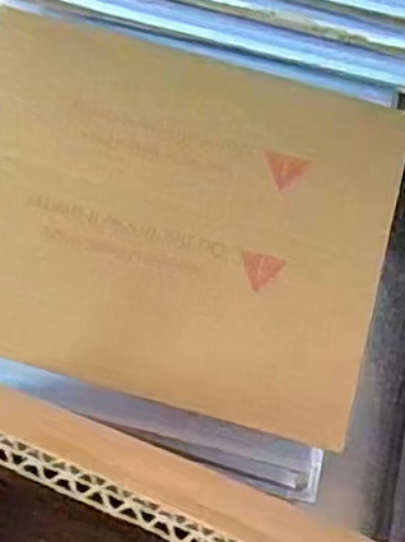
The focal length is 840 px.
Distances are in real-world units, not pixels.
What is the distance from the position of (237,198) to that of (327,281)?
6.1cm

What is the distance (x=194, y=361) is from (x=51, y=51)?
7.24 inches

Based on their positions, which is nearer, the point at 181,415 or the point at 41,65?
the point at 181,415

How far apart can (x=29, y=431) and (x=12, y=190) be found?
155 mm

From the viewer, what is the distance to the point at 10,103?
0.425 meters

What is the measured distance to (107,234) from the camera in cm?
40.1

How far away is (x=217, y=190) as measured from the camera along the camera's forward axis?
416mm

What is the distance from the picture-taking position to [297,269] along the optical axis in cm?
39.4

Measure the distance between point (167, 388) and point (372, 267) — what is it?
4.44 inches

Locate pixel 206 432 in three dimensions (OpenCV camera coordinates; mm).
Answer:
(2, 74, 377)

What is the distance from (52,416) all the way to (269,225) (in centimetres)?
15.8

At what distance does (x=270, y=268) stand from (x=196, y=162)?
70 mm

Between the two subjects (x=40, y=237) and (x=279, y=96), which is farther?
(x=279, y=96)

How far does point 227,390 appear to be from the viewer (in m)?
0.380

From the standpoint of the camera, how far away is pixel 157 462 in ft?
0.994

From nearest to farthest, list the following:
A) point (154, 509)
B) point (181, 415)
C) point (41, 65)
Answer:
point (154, 509) < point (181, 415) < point (41, 65)

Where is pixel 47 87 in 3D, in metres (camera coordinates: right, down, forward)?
(-0.079, -0.092, 0.436)

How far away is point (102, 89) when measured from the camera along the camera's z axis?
44.2 cm

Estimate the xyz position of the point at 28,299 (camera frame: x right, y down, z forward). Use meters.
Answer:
(-0.080, 0.013, 0.385)

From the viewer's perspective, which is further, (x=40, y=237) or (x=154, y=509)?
(x=40, y=237)

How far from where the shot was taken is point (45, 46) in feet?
1.470

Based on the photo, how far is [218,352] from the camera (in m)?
0.383

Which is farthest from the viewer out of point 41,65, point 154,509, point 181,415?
point 41,65
